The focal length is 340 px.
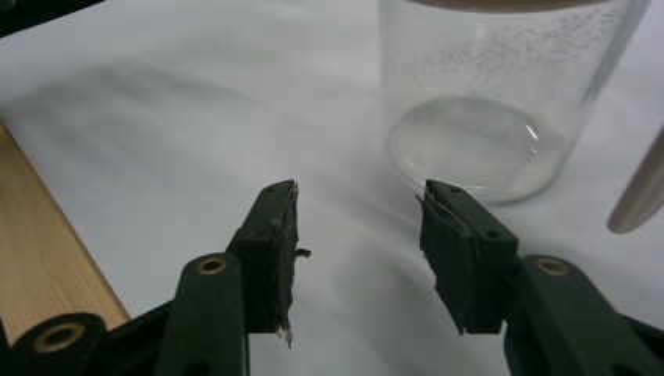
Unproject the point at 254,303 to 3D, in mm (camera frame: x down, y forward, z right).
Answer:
(25, 75, -17)

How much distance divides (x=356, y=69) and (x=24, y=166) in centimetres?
21.5

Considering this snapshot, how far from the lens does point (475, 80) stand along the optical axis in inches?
3.90

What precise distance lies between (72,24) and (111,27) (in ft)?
0.195

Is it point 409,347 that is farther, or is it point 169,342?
point 409,347

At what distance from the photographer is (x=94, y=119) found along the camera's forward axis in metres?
0.227

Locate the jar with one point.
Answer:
(503, 102)

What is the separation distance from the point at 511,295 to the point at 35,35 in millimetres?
474

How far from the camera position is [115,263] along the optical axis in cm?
15.0

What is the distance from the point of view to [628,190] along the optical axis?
0.286ft

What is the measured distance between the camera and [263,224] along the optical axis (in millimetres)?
79

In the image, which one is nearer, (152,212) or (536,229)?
(536,229)

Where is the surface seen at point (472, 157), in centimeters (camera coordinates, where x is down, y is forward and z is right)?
(-1.4, 15.3, 6.4)

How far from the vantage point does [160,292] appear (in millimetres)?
138

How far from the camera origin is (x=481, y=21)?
87 millimetres

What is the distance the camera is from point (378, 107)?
19.8cm

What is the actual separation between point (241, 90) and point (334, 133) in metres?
0.084

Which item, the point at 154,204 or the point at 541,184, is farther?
the point at 154,204
